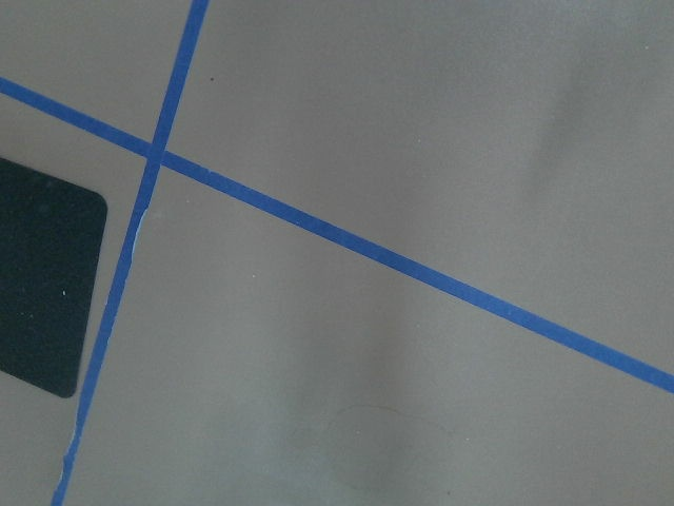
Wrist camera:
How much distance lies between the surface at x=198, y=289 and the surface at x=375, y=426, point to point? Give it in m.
around 0.151 m
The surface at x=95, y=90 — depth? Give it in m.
around 0.311 m
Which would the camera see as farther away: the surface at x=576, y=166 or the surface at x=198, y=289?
the surface at x=198, y=289
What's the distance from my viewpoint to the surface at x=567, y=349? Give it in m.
around 0.292 m
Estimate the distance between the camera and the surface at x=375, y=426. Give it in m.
around 0.328 m
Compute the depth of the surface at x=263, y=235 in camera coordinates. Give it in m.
around 0.312 m
